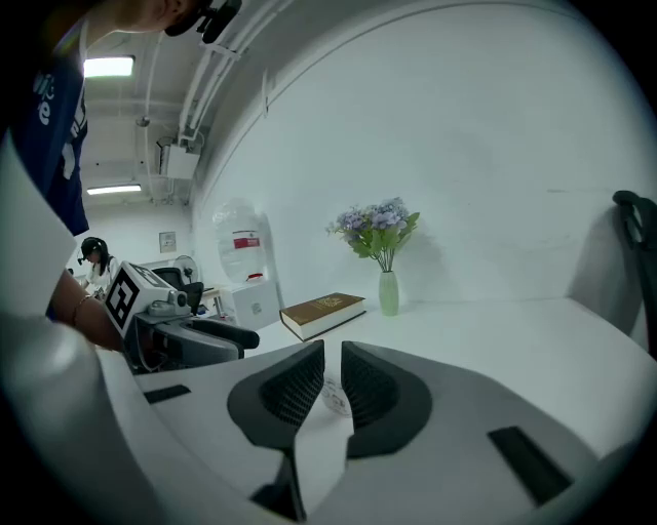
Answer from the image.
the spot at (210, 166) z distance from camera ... 1.968m
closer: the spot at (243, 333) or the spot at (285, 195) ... the spot at (243, 333)
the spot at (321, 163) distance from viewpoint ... 0.654m
